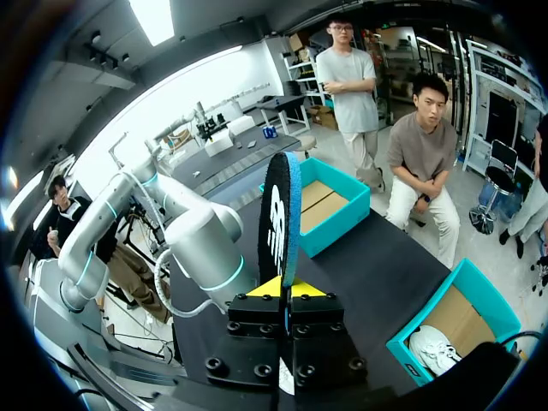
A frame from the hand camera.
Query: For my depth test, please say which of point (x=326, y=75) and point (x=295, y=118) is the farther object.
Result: Point (x=295, y=118).
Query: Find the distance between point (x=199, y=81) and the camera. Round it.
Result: Approx. 3.1 m.
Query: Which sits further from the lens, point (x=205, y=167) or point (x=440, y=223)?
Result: Point (x=205, y=167).
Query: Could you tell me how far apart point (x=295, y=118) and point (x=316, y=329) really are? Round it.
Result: Approx. 4.3 m.
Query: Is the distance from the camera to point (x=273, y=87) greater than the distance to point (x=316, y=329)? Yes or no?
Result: Yes.
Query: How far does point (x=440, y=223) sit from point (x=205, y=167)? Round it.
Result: Approx. 2.1 m.
